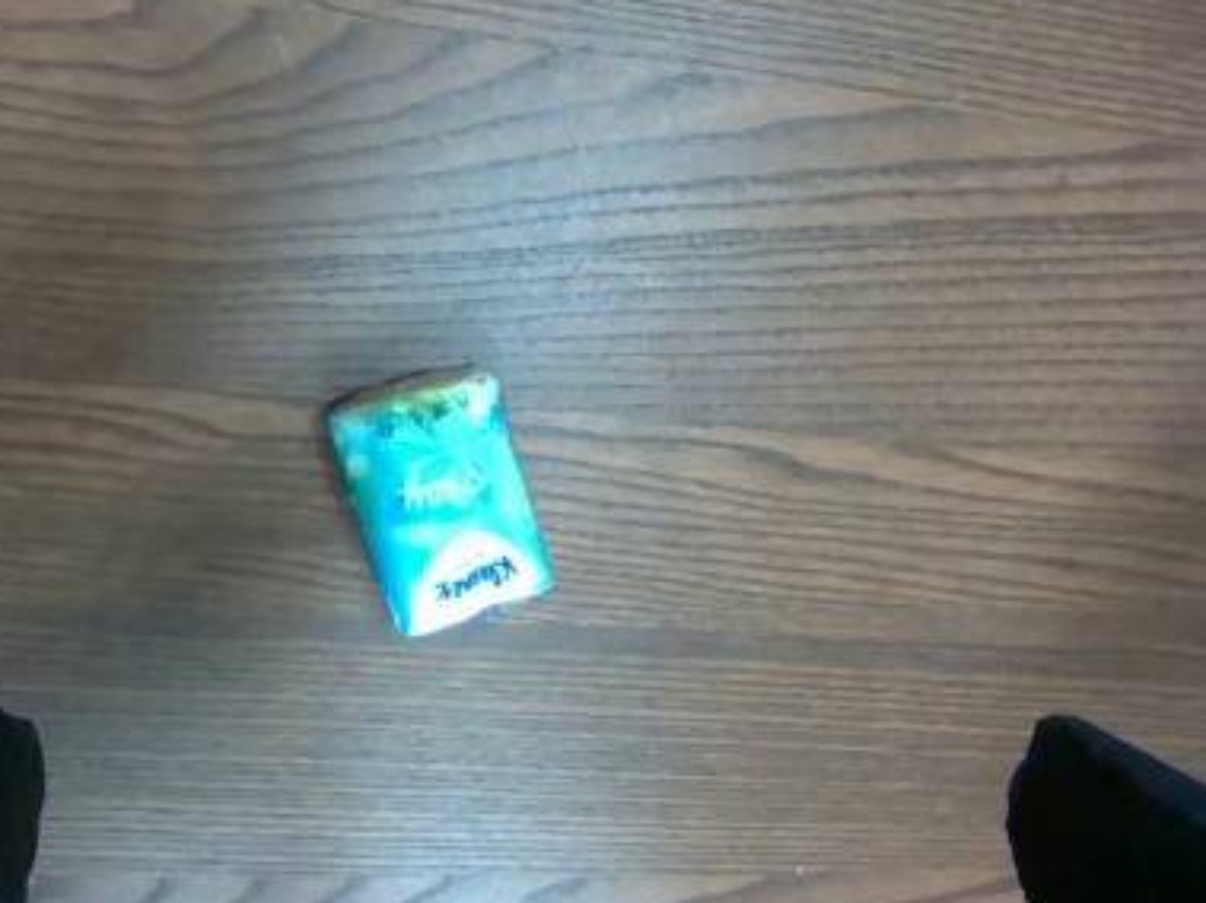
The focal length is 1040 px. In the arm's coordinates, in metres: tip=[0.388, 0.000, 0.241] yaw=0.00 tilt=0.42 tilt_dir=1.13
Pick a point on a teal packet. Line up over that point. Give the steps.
Teal packet: pixel (424, 440)
Going straight down, the gripper lands at: (377, 454)
Offset right in the image ≈ 0.014 m
Offset up in the image ≈ 0.005 m
Image right, in the arm's axes = (cos(yaw), sin(yaw)) = (cos(0.00), sin(0.00)) = (1.000, 0.000)
Image up, in the arm's axes = (-sin(yaw), cos(yaw)) = (0.000, 1.000)
Move = offset right × image right + offset up × image up = 0.014 × (1.000, 0.000) + 0.005 × (0.000, 1.000) = (0.014, 0.005) m
Goal = tip + move = (0.388, 0.000) + (0.014, 0.005) = (0.402, 0.005) m
Distance to move = √(0.014² + 0.005²) = 0.015 m
Lined up before the move (within 0.02 m)? 0.015 < 0.02, so yes
